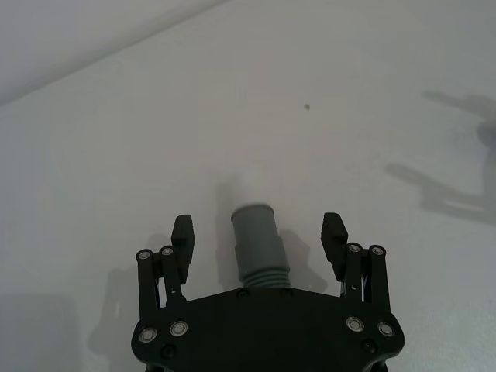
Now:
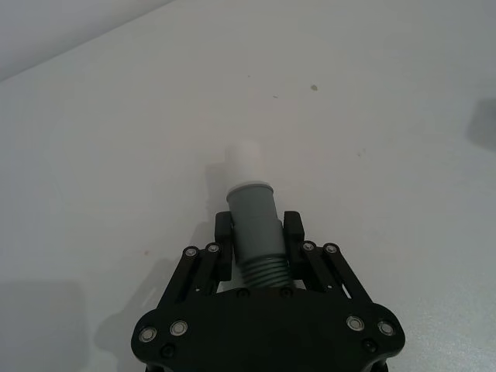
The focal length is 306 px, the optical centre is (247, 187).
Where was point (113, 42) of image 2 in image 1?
[125, 72]
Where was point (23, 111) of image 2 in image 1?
[42, 136]
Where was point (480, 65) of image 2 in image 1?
[461, 95]
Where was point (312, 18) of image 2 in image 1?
[308, 51]
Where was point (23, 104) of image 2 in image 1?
[42, 129]
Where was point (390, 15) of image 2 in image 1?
[380, 48]
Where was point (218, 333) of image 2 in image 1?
on the gripper
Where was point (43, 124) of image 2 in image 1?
[60, 148]
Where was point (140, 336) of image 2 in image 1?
on the gripper
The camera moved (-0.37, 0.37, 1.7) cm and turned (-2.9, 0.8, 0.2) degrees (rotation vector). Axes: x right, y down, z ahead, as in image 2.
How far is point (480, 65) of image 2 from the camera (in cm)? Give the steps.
Same point in image 1: (461, 95)
Lens distortion: small
Without the rotation = (461, 95) rotated by (2.9, -0.8, -0.2) degrees = (458, 78)
Disparity in x = 458 − 480 = -22 px
Pixels from centre = 458 − 247 = 211 px
Depth = (focal length × move right − pixels from centre × move ahead) / disparity = (306 × (-0.37) − 211 × 1.7) / (-22) = (-113.22 − 358.7) / (-22) = -471.92 / (-22) = 21.5 cm
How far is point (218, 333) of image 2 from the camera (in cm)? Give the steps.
Same point in image 1: it moves with the camera, so can't triangulate
Estimated depth ≈ 9.2 cm
